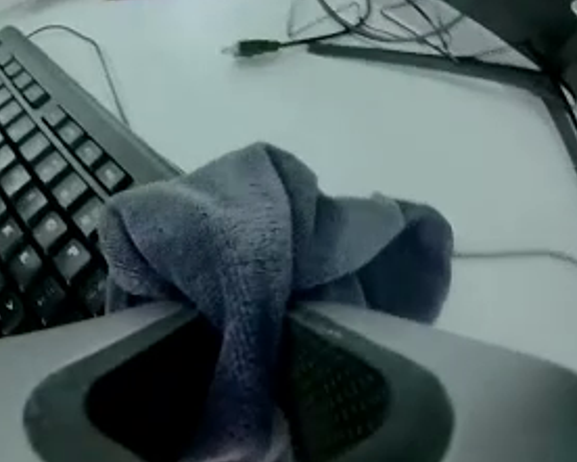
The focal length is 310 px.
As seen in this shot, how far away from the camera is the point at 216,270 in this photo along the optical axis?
0.10m

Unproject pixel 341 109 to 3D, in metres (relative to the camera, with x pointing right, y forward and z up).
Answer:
(0.038, 0.203, 0.081)

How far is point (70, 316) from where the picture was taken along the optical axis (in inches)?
4.60

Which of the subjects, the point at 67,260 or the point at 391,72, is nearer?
the point at 67,260

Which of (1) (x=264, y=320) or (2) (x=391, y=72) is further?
(2) (x=391, y=72)

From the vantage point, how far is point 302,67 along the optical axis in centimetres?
21.4

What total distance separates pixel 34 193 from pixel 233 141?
0.12m

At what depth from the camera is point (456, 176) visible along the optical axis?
195 mm

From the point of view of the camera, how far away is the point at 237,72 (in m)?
0.20

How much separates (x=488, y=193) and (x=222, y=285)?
18.1 centimetres

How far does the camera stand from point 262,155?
11.2 cm

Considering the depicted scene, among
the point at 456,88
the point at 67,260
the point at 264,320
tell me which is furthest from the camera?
the point at 456,88

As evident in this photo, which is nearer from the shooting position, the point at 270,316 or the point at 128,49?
the point at 270,316

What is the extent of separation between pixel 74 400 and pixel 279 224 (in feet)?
0.24

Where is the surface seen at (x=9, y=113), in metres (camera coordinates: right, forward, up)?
(-0.169, 0.138, 0.060)

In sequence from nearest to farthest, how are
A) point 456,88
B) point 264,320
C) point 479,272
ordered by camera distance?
point 264,320 < point 479,272 < point 456,88

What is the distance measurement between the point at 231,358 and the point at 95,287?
2.66 inches

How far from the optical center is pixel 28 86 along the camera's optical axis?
0.477 feet

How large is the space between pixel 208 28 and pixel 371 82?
0.471 ft

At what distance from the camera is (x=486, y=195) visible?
0.632 ft

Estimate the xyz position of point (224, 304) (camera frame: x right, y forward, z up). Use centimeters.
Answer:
(-2.0, 10.2, -2.4)

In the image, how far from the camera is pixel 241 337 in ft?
0.33

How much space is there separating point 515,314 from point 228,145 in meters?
0.19
